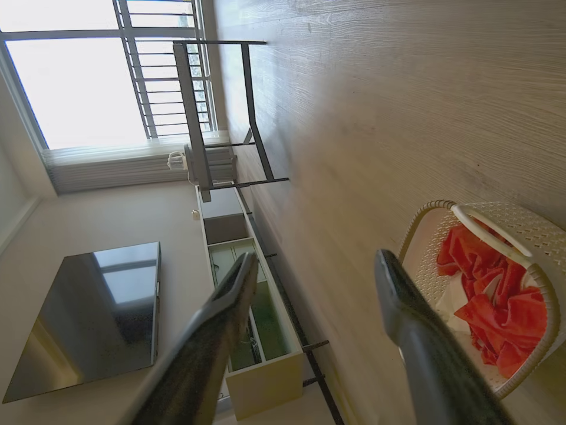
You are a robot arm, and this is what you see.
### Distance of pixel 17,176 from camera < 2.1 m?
No.

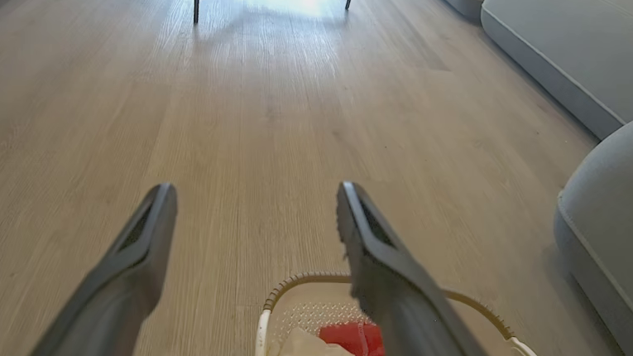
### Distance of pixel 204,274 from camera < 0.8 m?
Yes.

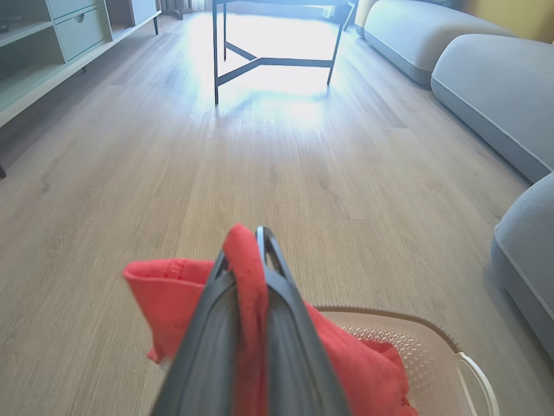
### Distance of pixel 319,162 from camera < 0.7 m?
No.

